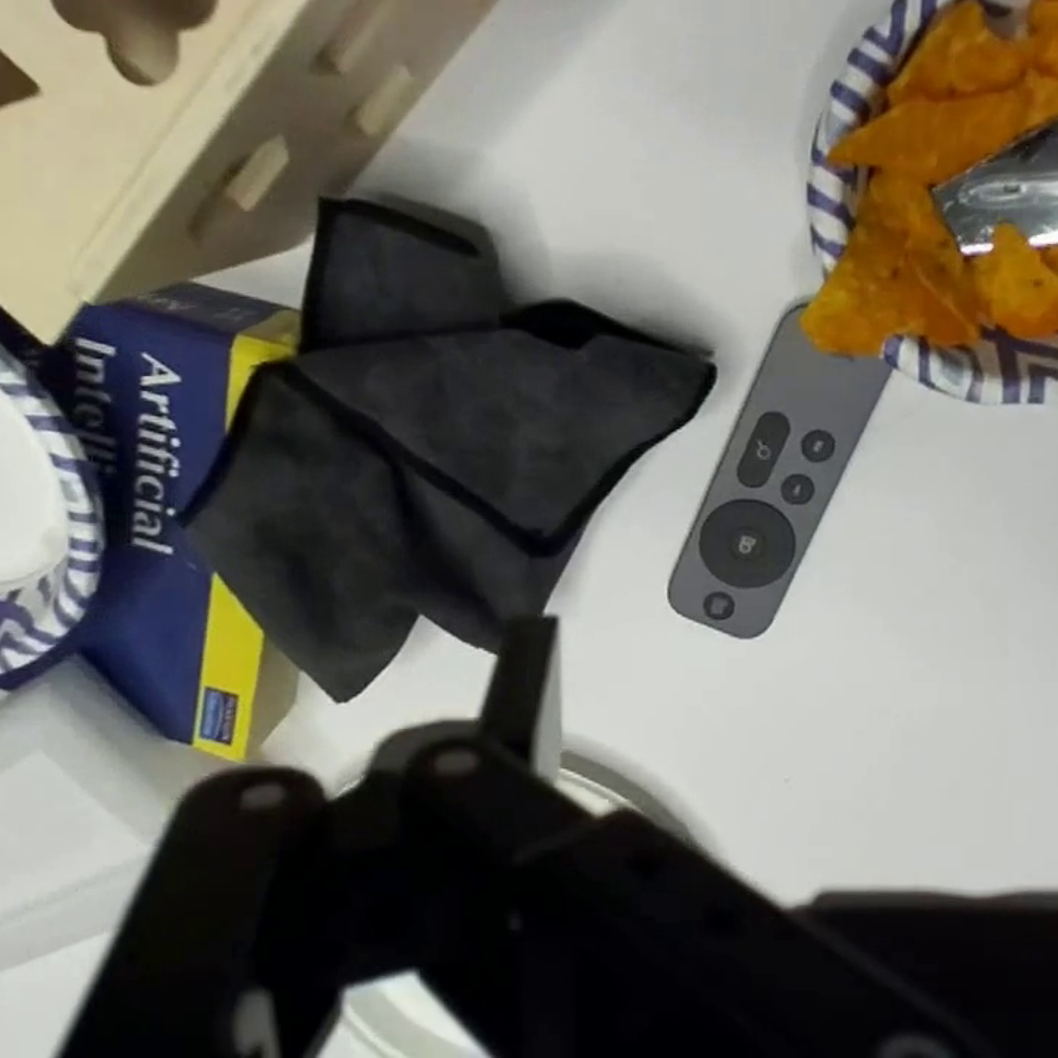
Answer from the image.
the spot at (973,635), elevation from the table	0.00 m
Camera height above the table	0.42 m
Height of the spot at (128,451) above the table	0.05 m
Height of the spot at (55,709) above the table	0.06 m
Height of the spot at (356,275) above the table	0.03 m
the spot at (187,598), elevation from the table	0.05 m
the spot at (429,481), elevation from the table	0.05 m
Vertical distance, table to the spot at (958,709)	0.00 m
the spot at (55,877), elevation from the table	0.05 m
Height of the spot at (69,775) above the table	0.06 m
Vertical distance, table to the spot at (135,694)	0.05 m
